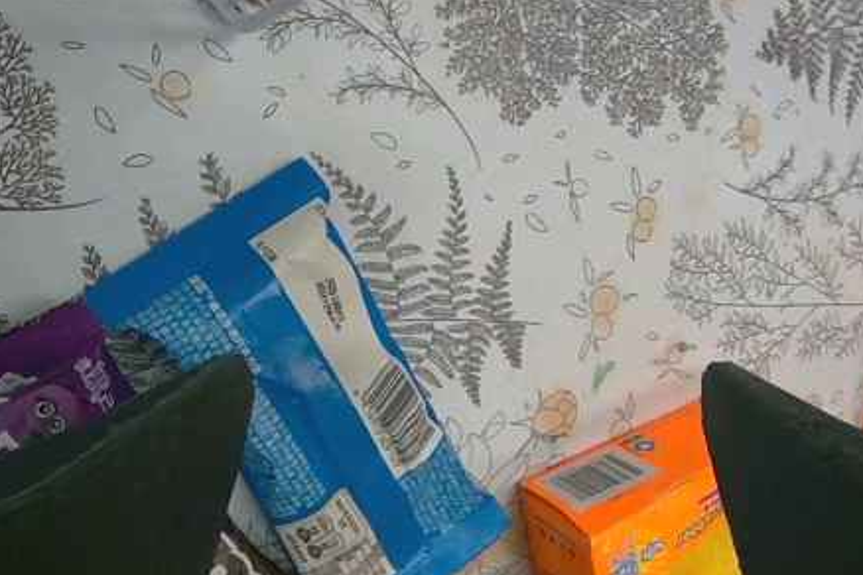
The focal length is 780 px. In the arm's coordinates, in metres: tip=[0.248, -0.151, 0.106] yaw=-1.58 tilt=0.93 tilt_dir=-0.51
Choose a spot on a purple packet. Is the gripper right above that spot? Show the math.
Purple packet: pixel (48, 377)
Going straight down, the gripper lands at: (335, 328)
Offset right in the image ≈ -0.069 m
Offset up in the image ≈ -0.007 m
Image right, in the arm's axes = (cos(yaw), sin(yaw)) = (cos(-1.58), sin(-1.58)) = (-0.009, -1.000)
Image up, in the arm's axes = (-sin(yaw), cos(yaw)) = (1.000, -0.009)
Move = offset right × image right + offset up × image up = -0.069 × (-0.009, -1.000) + (-0.007) × (1.000, -0.009) = (-0.006, 0.069) m
Goal = tip + move = (0.248, -0.151) + (-0.006, 0.069) = (0.242, -0.082) m
Length of the move = √((-0.006)² + 0.069²) = 0.069 m
Lined up (within 0.02 m)? 0.069 ≥ 0.02, so no
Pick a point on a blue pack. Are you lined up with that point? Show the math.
Blue pack: pixel (375, 509)
Going straight down, the gripper lands at: (335, 328)
Offset right in the image ≈ 0.011 m
Offset up in the image ≈ -0.053 m
Image right, in the arm's axes = (cos(yaw), sin(yaw)) = (cos(-1.58), sin(-1.58)) = (-0.009, -1.000)
Image up, in the arm's axes = (-sin(yaw), cos(yaw)) = (1.000, -0.009)
Move = offset right × image right + offset up × image up = 0.011 × (-0.009, -1.000) + (-0.053) × (1.000, -0.009) = (-0.053, -0.011) m
Goal = tip + move = (0.248, -0.151) + (-0.053, -0.011) = (0.195, -0.162) m
Length of the move = √((-0.053)² + (-0.011)²) = 0.054 m
Lined up (within 0.02 m)? 0.054 ≥ 0.02, so no
